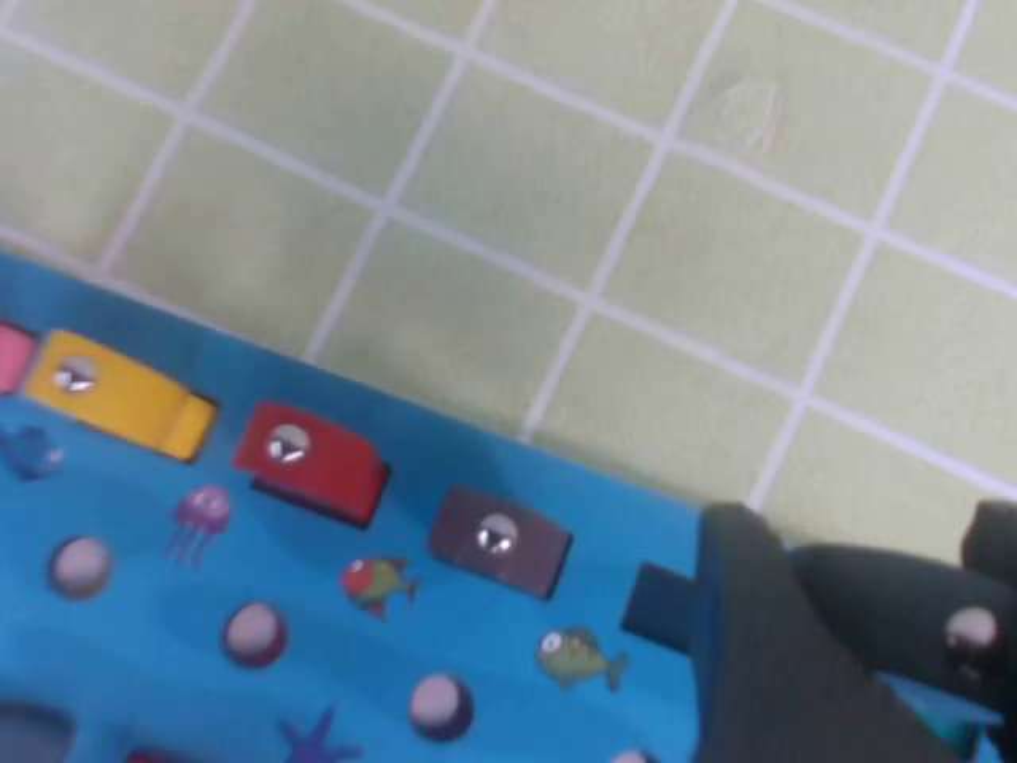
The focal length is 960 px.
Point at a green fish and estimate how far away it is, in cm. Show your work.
Position in the image: (569, 655)
Edges: (544, 636), (619, 687)
Size in pixels = √((619 - 544)² + (687 - 636)²) = 91 px
Physical size ≈ 1.8 cm
Depth = focal length · physical size / size in pixels = 960 · 1.8 / 91 = 19.0 cm
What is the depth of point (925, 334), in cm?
20.7
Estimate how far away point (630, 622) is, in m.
0.192
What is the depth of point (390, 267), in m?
0.213
